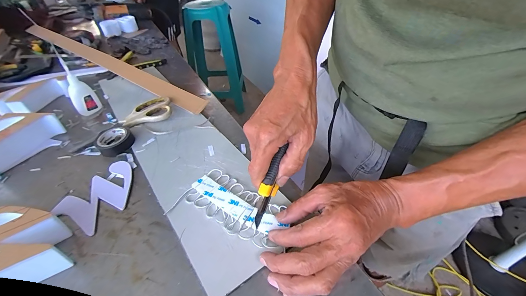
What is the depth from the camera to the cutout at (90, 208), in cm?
33.9
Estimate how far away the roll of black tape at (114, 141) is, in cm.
41.3
